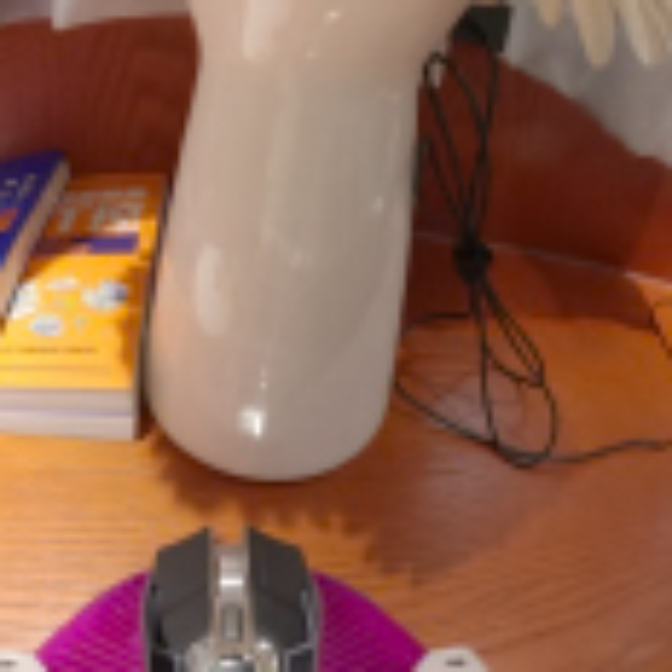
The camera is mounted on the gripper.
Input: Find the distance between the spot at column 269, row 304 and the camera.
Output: 18.0 cm
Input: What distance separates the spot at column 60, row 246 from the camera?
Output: 27.5 cm
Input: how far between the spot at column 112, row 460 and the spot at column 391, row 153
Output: 18.6 cm
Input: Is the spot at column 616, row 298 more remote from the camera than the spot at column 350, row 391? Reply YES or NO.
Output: YES
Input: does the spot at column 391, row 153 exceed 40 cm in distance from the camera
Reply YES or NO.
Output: NO
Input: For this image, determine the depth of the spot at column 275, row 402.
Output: 20.2 cm
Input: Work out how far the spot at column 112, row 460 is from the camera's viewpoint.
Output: 22.3 cm
